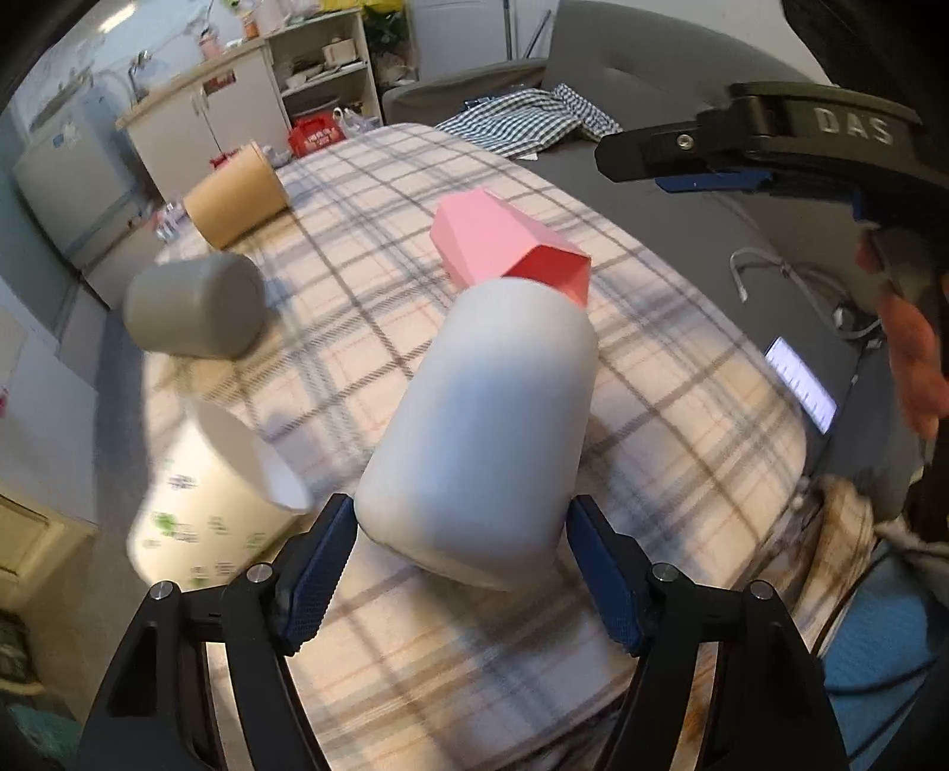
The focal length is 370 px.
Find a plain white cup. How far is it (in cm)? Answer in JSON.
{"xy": [466, 486], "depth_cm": 9.2}
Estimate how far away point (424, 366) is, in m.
0.121
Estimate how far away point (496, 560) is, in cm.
8.9
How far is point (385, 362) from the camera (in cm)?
20.6
